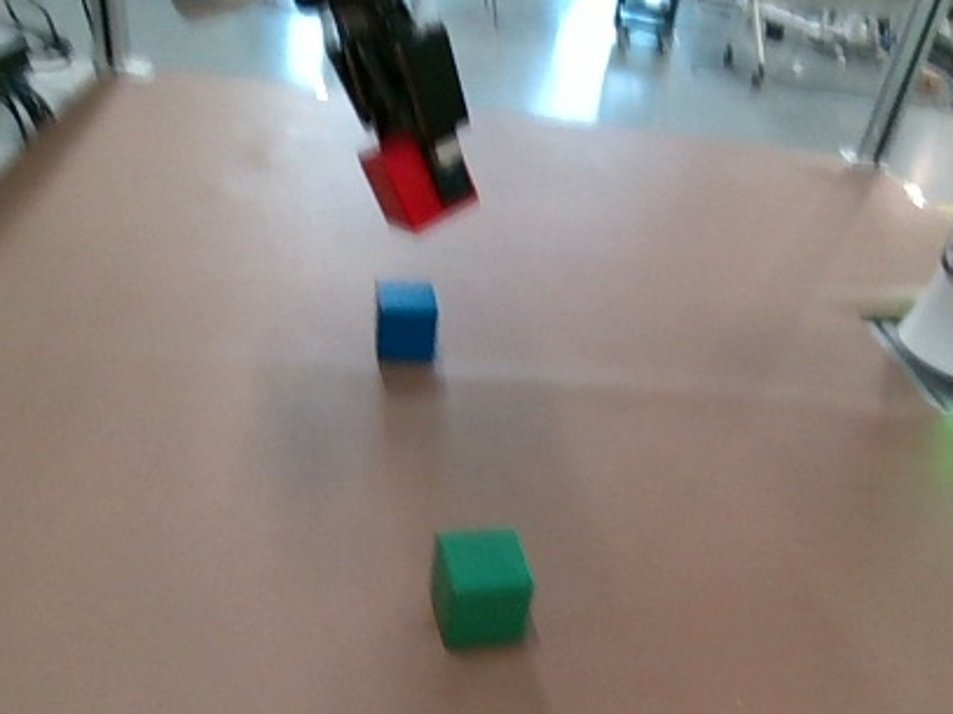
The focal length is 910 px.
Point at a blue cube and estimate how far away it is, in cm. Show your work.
Position in the image: (406, 321)
Edges: (407, 282), (407, 364)
Apparent span = 364 - 282 = 82 px
True span ≈ 7.0 cm
Distance = focal length · true span / apparent span = 910 · 7.0 / 82 = 77.7 cm
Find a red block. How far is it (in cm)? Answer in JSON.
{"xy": [415, 179], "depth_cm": 55.9}
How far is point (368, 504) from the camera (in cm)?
63.8
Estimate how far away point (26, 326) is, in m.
0.756
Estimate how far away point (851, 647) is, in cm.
59.2
